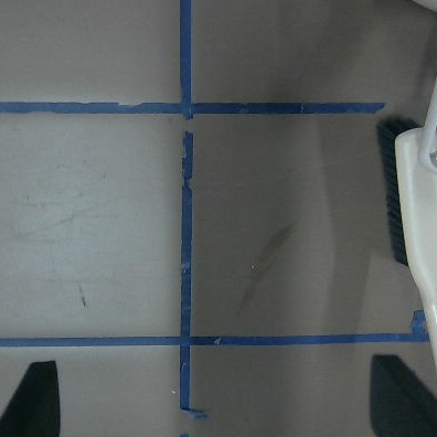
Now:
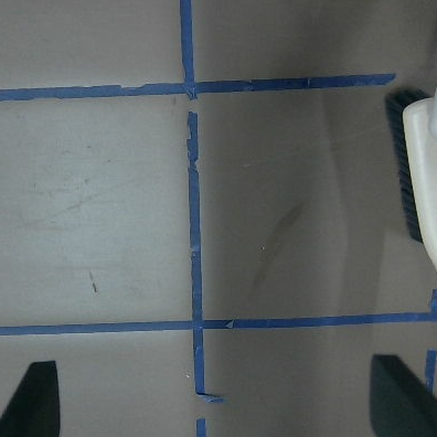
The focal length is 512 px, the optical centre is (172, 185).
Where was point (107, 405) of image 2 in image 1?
[91, 420]
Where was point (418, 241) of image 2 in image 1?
[403, 264]
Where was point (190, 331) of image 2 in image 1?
[177, 347]
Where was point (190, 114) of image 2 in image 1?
[186, 133]
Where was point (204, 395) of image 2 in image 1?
[189, 411]
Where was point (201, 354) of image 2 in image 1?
[187, 370]
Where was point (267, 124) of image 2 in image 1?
[261, 145]
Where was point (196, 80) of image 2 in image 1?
[193, 100]
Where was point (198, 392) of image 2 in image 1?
[182, 408]
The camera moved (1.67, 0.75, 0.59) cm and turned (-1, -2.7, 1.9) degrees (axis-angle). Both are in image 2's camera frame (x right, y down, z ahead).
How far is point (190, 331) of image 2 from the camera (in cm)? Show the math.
In image 1: (177, 347)
Lens distortion: small
Without the rotation = (177, 347) rotated by (1, 2.7, -1.9) degrees = (206, 337)
Parallax in x = 206 - 190 = 16 px
Pixels from centre = 206 - 172 = 34 px
Depth = (focal length * move right - pixels from centre * move ahead) / parallax = (512 * 1.67 - 34 * 0.59) / 16 = (855.04 - 20.06) / 16 = 834.98 / 16 = 52.2 cm
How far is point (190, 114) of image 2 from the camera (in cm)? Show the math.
In image 1: (186, 133)
Lens distortion: small
Without the rotation = (186, 133) rotated by (1, 2.7, -1.9) degrees = (208, 123)
Parallax in x = 208 - 190 = 18 px
Pixels from centre = 208 - 172 = 36 px
Depth = (focal length * move right - pixels from centre * move ahead) / parallax = (512 * 1.67 - 36 * 0.59) / 18 = (855.04 - 21.24) / 18 = 833.8 / 18 = 46.3 cm
